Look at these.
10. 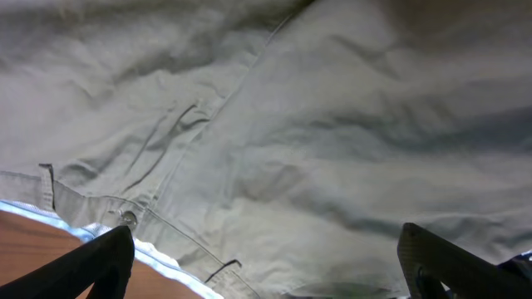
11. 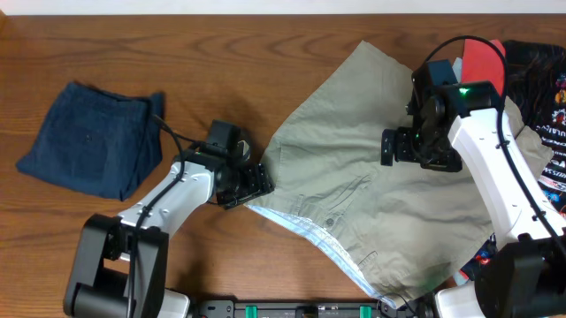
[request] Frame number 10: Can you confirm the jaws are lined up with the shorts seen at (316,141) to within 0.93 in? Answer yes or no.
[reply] No.
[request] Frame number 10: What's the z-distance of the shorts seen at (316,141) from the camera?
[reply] 9 in.
